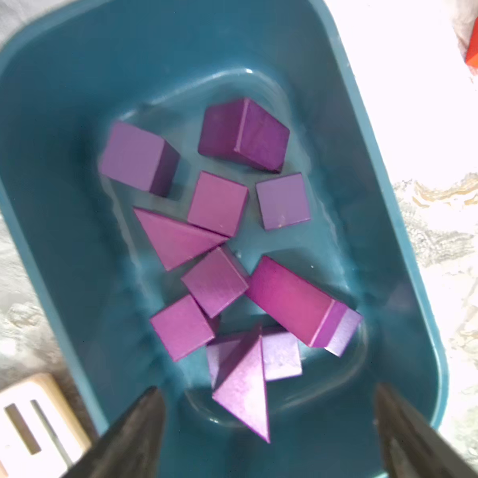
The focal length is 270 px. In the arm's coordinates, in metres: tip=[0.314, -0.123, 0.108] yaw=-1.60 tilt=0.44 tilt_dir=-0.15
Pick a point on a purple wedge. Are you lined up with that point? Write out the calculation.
Purple wedge: at (245, 393)
Going straight down, the gripper lands at: (264, 340)
Gap right in the picture: about -0.010 m
Gap up in the picture: about -0.026 m
Picture right, in the arm's axes = (cos(yaw), sin(yaw)) = (cos(-1.60), sin(-1.60)) = (-0.029, -1.000)
Picture up, in the arm's axes = (-sin(yaw), cos(yaw)) = (1.000, -0.029)
Move = gap right * picture right + gap up * picture up = -0.010 * (-0.029, -1.000) + (-0.026) * (1.000, -0.029) = (-0.026, 0.011) m
Target = tip + move = (0.314, -0.123) + (-0.026, 0.011) = (0.288, -0.112) m
Distance to move = sqrt((-0.026)^2 + 0.011^2) = 0.028 m
Lined up (within 0.02 m)? 0.028 >= 0.02, so no
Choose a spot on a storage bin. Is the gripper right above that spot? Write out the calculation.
Storage bin: at (30, 174)
Going straight down, the gripper lands at: (264, 340)
Gap right in the picture: about -0.111 m
Gap up in the picture: about 0.081 m
Picture right, in the arm's axes = (cos(yaw), sin(yaw)) = (cos(-1.60), sin(-1.60)) = (-0.029, -1.000)
Picture up, in the arm's axes = (-sin(yaw), cos(yaw)) = (1.000, -0.029)
Move = gap right * picture right + gap up * picture up = -0.111 * (-0.029, -1.000) + 0.081 * (1.000, -0.029) = (0.084, 0.109) m
Target = tip + move = (0.314, -0.123) + (0.084, 0.109) = (0.398, -0.014) m
Distance to move = sqrt(0.084^2 + 0.109^2) = 0.138 m
Lined up (within 0.02 m)? 0.138 >= 0.02, so no
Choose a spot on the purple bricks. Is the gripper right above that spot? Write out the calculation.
Purple bricks: at (219, 202)
Going straight down, the gripper lands at: (264, 340)
Gap right in the picture: about -0.025 m
Gap up in the picture: about 0.070 m
Picture right, in the arm's axes = (cos(yaw), sin(yaw)) = (cos(-1.60), sin(-1.60)) = (-0.029, -1.000)
Picture up, in the arm's axes = (-sin(yaw), cos(yaw)) = (1.000, -0.029)
Move = gap right * picture right + gap up * picture up = -0.025 * (-0.029, -1.000) + 0.070 * (1.000, -0.029) = (0.071, 0.023) m
Target = tip + move = (0.314, -0.123) + (0.071, 0.023) = (0.385, -0.100) m
Distance to move = sqrt(0.071^2 + 0.023^2) = 0.075 m
Lined up (within 0.02 m)? 0.075 >= 0.02, so no
